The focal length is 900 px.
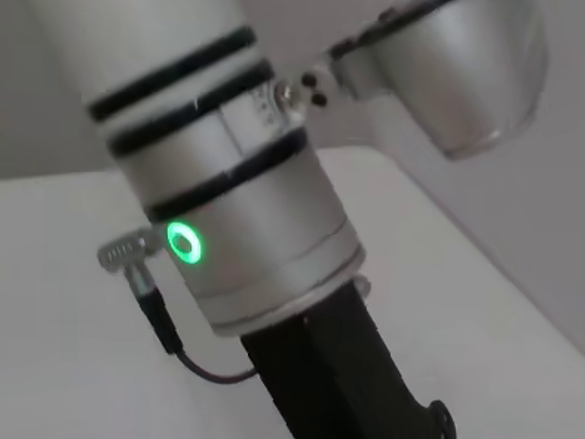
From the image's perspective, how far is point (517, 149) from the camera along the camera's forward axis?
688mm

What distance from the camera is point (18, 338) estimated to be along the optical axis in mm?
621

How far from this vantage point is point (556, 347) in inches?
26.10

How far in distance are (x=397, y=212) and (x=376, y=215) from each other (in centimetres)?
2.0

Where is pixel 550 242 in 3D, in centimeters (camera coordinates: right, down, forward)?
(19.3, 1.7, 67.4)

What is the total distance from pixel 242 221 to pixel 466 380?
0.363 metres

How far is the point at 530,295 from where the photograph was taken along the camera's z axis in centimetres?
70.4

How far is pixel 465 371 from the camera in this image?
62.6cm

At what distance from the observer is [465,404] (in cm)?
59.8

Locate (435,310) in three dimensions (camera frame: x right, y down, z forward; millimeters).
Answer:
(110, 70, 684)

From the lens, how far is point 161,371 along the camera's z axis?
0.601 m

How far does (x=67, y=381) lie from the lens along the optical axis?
58.9 centimetres

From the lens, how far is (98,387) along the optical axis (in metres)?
0.585

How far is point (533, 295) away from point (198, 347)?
268 mm

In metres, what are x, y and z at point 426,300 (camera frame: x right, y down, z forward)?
(0.104, 0.063, 0.694)

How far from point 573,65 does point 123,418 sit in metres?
0.380
